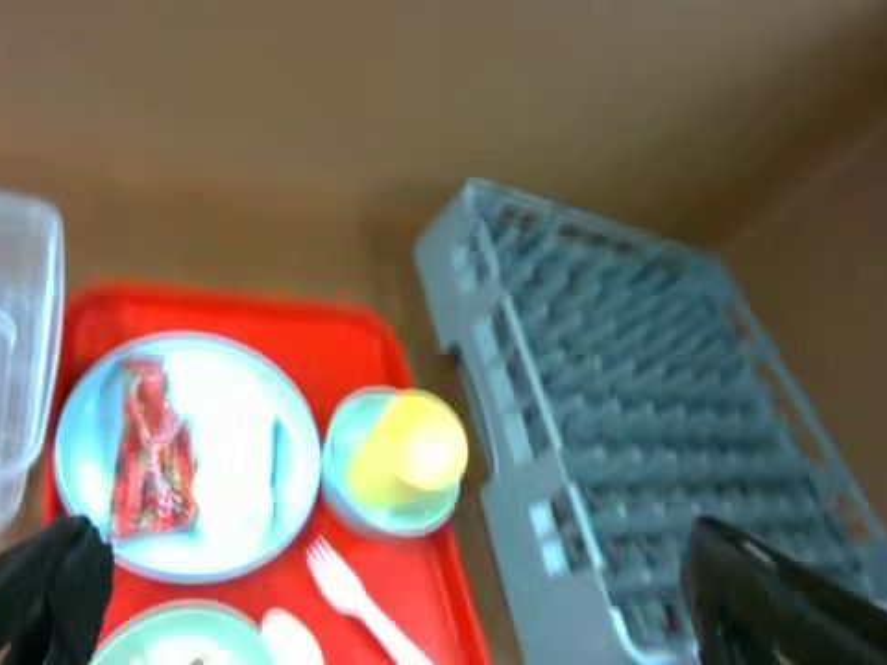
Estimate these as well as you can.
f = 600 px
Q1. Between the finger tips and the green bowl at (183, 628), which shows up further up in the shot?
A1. The finger tips are further up in the shot.

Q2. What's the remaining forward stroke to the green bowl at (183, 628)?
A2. Depth-wise, along the approach, the green bowl at (183, 628) lies in front of the fingers by 16.6cm.

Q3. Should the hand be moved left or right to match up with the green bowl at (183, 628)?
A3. Relative to the gripper, the green bowl at (183, 628) is on the left.

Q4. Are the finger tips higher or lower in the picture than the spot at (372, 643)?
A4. The finger tips are higher in the picture.

